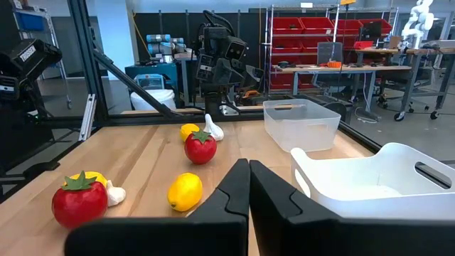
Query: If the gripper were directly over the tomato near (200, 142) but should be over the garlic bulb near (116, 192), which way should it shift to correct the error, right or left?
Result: left
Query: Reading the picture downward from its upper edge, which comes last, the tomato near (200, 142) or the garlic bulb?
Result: the garlic bulb
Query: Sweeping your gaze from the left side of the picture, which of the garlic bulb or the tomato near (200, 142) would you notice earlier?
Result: the garlic bulb
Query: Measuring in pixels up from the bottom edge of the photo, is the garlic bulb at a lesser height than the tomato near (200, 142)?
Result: yes
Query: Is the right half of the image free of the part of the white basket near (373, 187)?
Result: no
